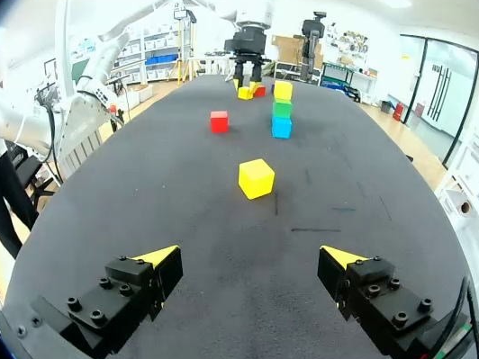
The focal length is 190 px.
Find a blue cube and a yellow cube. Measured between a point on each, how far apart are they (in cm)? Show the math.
Blue cube: pixel (282, 125), depth ≈ 32.1 cm
Yellow cube: pixel (256, 175), depth ≈ 20.4 cm
Difference across the image ≈ 10.2 cm
Depth difference = 32.1 - 20.4 = 11.7 cm
Distance = sqrt(difference across the image^2 + depth difference^2) = sqrt(10.2^2 + 11.7^2) = 15.5 cm
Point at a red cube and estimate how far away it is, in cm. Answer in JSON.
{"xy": [220, 117], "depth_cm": 31.8}
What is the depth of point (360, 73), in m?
3.285
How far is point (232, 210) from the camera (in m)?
0.200
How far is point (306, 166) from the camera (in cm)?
27.3
